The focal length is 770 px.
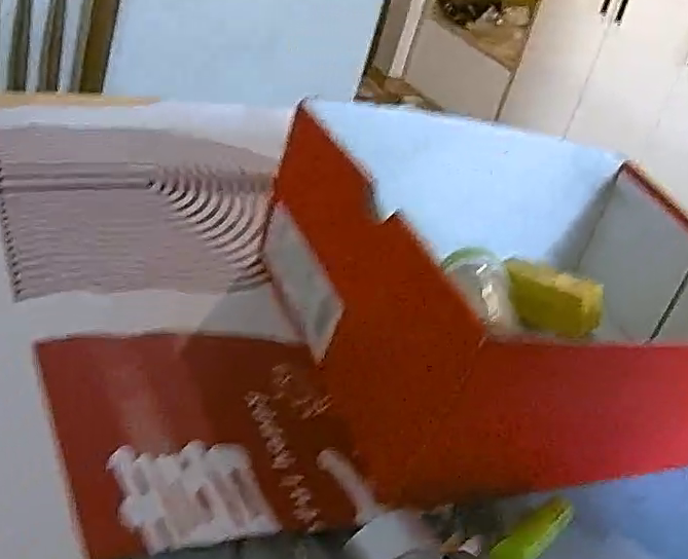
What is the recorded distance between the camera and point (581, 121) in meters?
2.54

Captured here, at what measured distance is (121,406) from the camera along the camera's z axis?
33.7cm

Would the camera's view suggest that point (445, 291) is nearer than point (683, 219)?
Yes

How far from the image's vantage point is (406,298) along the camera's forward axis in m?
0.34

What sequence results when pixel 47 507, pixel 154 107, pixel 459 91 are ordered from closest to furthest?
pixel 47 507, pixel 154 107, pixel 459 91

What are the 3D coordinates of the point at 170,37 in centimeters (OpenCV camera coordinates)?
(-29.1, -43.5, 129.8)

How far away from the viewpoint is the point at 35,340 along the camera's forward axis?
357 mm

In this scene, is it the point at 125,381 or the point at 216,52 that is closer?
the point at 125,381

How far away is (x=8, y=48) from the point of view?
45.44 inches

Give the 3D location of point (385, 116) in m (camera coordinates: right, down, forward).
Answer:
(0.027, -0.100, 0.468)

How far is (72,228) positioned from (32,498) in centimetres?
20.3

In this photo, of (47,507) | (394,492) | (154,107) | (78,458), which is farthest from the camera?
(154,107)

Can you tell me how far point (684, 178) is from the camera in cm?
220.5

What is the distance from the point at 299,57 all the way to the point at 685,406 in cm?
120.5

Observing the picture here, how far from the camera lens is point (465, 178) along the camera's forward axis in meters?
0.52

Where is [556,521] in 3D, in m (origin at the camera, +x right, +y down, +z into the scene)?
(0.106, 0.112, 0.350)

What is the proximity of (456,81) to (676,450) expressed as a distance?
283.2cm

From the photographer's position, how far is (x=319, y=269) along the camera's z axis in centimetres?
41.2

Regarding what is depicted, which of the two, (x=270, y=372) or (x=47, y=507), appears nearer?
(x=47, y=507)

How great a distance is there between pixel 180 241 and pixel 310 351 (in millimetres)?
113

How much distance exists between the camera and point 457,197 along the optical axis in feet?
1.73

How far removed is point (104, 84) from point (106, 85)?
5.9 centimetres

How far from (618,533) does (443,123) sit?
0.27 metres
